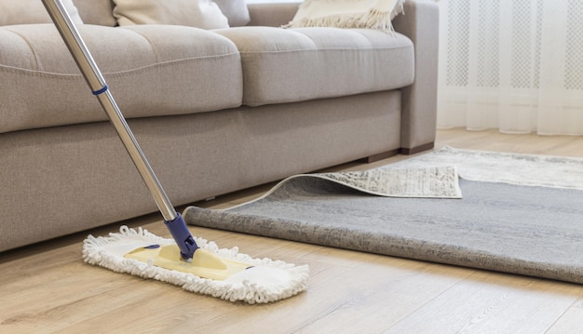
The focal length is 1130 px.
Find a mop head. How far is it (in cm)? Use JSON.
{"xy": [228, 289], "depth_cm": 228.3}
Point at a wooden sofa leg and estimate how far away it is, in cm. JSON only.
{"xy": [379, 156], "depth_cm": 390.1}
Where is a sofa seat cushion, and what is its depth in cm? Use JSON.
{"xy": [319, 62], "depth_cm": 335.6}
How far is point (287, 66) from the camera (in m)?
3.198
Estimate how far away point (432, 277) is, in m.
2.402
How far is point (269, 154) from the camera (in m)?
3.227
